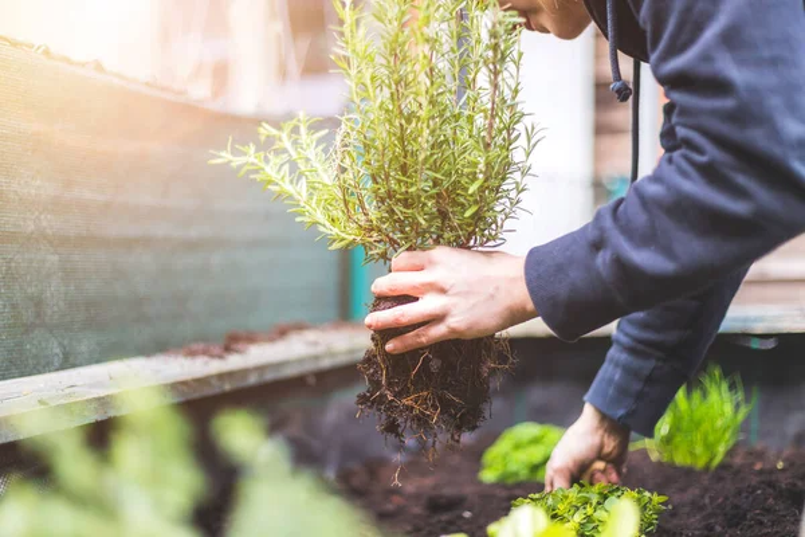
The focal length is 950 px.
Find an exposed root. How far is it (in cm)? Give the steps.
Location: (430, 385)
Edge pixels: (358, 395), (511, 364)
Size in the image = sqrt((511 - 358)**2 + (395 - 364)**2) = 156 px
True size ~ 13.9 cm
Distance = focal length * true size / size in the image = 950 * 13.9 / 156 = 84.6 cm
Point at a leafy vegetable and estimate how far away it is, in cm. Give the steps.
Location: (701, 422)
Edge pixels: (666, 461), (739, 379)
Size in the image = sqrt((739 - 666)**2 + (461 - 379)**2) = 110 px
True size ~ 16.1 cm
Distance = focal length * true size / size in the image = 950 * 16.1 / 110 = 139.0 cm
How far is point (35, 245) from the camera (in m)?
1.08
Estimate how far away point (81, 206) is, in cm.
116.8
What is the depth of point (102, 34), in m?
1.33
